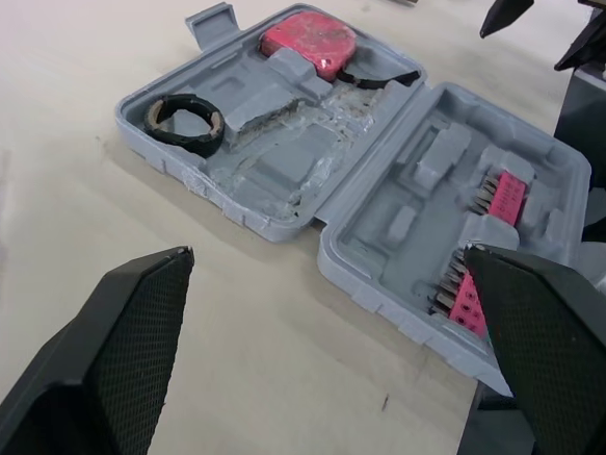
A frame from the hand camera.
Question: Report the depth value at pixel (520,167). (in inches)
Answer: 10.1 inches

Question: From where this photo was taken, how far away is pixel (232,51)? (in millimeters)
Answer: 265 millimeters

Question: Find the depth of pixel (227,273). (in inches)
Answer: 7.5 inches

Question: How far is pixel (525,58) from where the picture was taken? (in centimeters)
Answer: 41.2 centimeters

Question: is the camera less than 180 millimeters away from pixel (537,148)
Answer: no

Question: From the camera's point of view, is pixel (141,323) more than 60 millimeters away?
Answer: yes

